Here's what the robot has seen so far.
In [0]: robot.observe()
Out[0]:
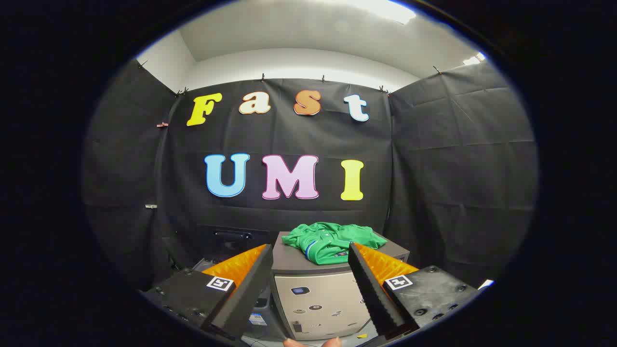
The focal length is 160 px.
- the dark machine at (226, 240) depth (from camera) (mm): 560
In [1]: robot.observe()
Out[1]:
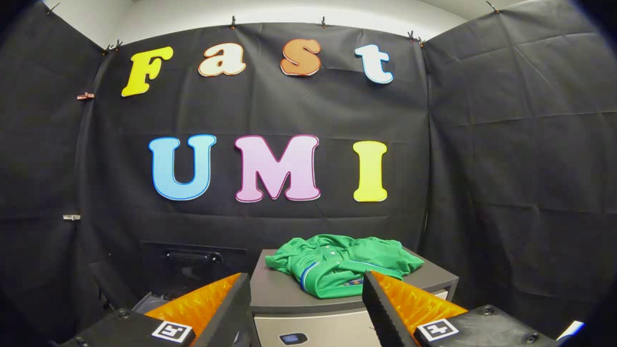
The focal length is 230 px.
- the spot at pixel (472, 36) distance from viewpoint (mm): 691
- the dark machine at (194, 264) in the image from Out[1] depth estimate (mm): 568
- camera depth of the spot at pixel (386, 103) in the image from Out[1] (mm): 1029
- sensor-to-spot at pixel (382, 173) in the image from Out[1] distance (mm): 1000
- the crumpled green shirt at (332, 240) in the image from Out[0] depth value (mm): 427
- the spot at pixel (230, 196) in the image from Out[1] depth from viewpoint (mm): 933
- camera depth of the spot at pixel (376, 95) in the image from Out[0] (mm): 1073
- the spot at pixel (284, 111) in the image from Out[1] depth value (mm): 994
